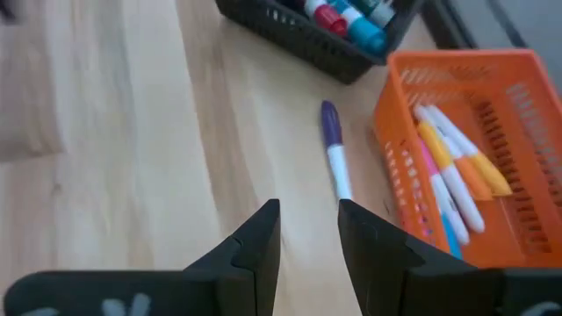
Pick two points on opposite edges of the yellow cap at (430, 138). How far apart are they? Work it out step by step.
Actual size ≈ 3.8 cm
Edge pixels: (421, 121), (447, 166)
Size in pixels = √((447 − 421)² + (166 − 121)²) = 52 px
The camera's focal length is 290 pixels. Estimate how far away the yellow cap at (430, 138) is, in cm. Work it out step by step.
Depth = focal length × actual size / size in pixels = 290 × 3.8 / 52 = 21.2 cm
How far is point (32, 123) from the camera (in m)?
0.196
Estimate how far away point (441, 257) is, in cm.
6.2
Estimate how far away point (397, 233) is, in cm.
7.6
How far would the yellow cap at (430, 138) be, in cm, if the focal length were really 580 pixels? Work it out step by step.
Depth = focal length × actual size / size in pixels = 580 × 3.8 / 52 = 42.4 cm
